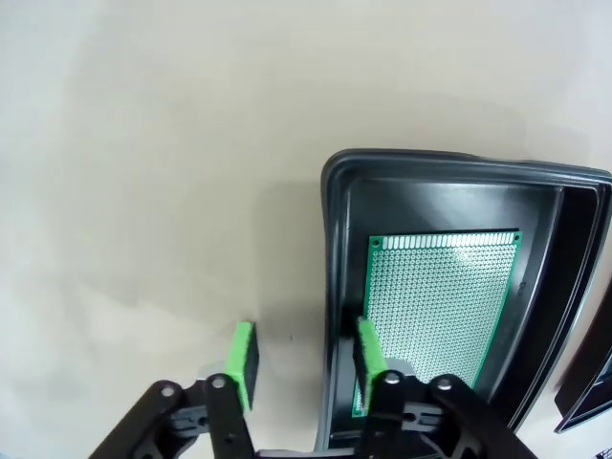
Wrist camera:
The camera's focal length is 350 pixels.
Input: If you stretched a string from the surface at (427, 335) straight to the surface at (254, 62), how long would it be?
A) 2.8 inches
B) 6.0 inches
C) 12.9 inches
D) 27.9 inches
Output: B
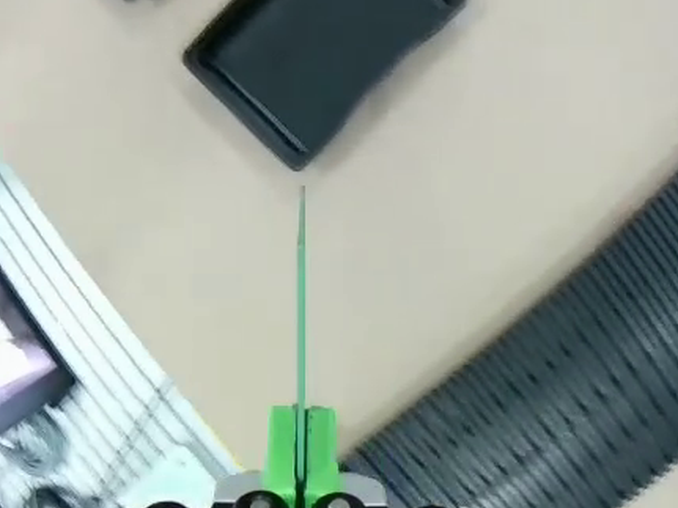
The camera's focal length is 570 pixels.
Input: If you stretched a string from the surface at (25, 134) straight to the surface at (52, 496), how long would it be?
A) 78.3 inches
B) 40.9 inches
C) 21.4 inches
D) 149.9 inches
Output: C
